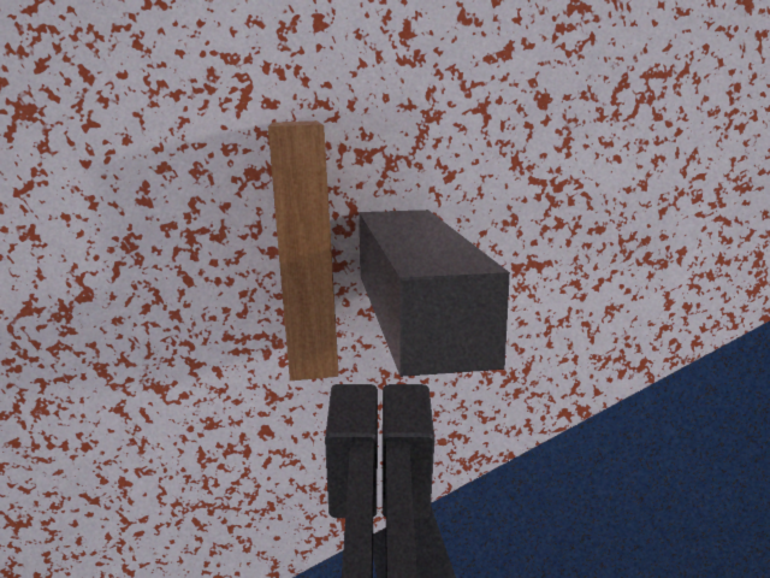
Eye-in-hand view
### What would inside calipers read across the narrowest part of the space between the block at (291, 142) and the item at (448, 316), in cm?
1.8

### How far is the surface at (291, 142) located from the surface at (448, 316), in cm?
10.4

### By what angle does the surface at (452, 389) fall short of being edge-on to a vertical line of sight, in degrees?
90

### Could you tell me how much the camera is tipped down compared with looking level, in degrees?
71

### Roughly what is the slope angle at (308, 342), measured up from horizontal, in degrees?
0

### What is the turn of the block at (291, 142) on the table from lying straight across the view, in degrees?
88

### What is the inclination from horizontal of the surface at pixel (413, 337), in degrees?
0

